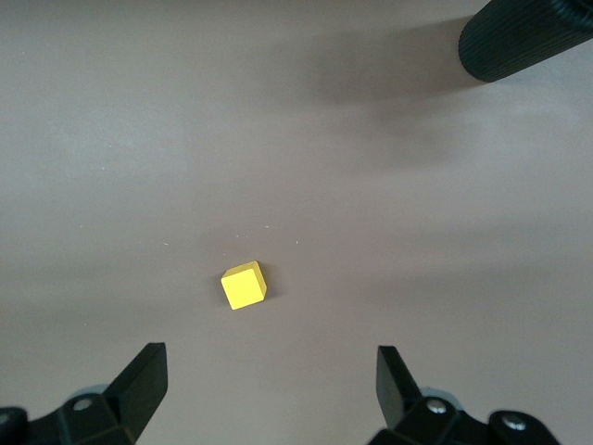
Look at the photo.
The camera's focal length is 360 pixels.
What's the horizontal offset of the block from the tool tip in this view? Give it in mm. Count right as positive.
-62
how much further does the gripper need to advance to be level with the block
Give it in mm.
328
